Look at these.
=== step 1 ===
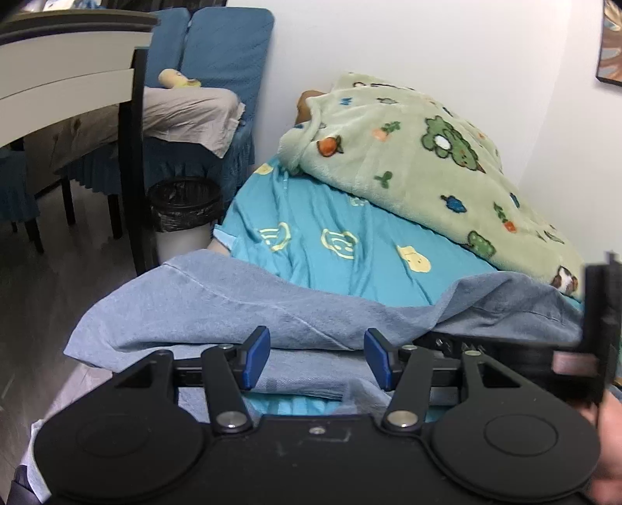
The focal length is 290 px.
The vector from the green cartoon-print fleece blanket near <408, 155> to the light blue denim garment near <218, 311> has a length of 50.4 cm.
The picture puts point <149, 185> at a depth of 76.0 cm.
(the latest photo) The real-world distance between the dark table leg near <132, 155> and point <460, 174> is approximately 72.2 cm.
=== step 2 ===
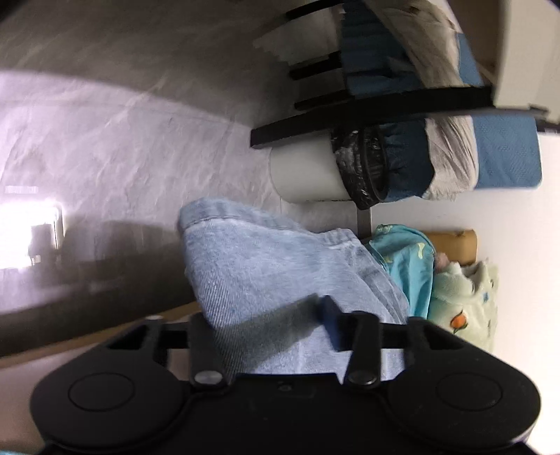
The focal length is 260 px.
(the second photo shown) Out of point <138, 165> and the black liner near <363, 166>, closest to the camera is point <138, 165>.
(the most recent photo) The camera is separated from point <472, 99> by 30.2 cm.
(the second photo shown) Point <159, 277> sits 43.0 cm from the camera.
